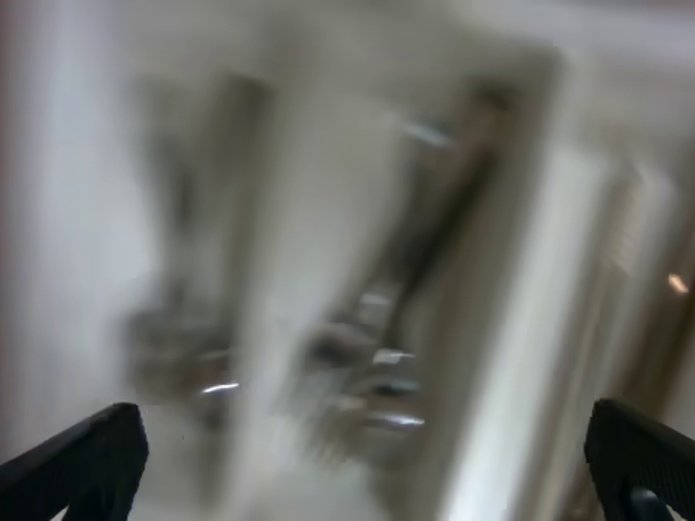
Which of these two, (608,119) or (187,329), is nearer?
(608,119)

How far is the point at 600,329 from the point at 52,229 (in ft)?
0.850

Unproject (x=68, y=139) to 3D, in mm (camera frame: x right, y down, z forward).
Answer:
(-124, -54, 214)

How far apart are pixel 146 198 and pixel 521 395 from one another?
0.218 metres

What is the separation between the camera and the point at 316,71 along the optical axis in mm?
222

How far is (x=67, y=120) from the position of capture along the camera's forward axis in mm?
211

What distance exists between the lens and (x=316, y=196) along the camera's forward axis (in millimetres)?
236

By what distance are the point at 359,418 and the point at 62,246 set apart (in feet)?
0.553

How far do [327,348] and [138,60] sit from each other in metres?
0.172

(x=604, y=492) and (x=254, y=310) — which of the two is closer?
(x=604, y=492)

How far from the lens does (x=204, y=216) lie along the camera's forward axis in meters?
0.246

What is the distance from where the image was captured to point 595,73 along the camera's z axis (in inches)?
6.62

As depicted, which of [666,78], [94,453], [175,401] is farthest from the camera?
[175,401]

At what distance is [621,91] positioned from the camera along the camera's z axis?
0.573 ft

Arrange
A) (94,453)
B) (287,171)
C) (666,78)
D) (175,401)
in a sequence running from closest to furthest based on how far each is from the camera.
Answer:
(94,453), (666,78), (287,171), (175,401)

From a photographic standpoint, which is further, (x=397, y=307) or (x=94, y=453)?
(x=397, y=307)

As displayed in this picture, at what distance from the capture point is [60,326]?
23.4 cm

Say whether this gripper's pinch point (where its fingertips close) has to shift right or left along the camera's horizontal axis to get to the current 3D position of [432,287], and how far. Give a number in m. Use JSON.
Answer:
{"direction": "right", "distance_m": 0.038}

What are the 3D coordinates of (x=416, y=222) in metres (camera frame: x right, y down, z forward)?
(0.034, -0.019, 0.228)

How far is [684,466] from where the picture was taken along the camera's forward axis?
6.5cm

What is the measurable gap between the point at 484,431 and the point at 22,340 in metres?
0.225

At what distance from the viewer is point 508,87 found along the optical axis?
198 millimetres

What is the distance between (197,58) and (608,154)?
0.198 metres

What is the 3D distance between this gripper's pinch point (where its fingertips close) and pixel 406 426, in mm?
159

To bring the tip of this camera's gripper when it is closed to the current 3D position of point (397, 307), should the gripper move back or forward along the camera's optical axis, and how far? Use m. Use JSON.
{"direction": "forward", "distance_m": 0.140}

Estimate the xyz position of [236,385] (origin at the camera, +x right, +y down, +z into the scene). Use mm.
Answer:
(-59, 68, 256)

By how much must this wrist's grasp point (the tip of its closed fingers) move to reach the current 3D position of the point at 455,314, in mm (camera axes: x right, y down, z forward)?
(49, -8, 130)
